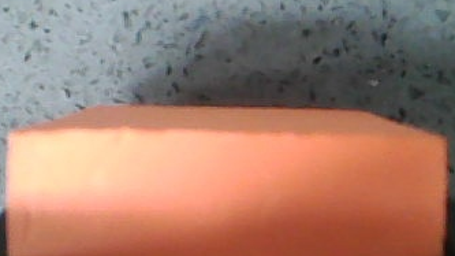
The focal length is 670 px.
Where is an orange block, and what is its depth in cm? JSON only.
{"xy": [190, 244], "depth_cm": 8.7}
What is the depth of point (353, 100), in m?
0.158
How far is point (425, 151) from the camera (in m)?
0.089
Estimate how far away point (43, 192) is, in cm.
8.8
